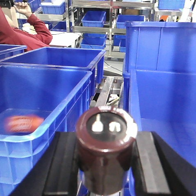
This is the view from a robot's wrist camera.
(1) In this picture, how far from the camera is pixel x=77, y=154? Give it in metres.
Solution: 0.096 m.
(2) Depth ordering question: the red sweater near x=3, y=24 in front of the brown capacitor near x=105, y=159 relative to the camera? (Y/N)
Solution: N.
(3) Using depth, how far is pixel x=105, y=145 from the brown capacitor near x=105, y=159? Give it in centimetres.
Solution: 0.6 cm.
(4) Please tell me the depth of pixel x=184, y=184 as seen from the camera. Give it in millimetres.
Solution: 69 mm.
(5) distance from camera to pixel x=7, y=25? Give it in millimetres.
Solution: 1192 mm.
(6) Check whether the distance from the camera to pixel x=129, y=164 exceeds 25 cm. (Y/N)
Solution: N.
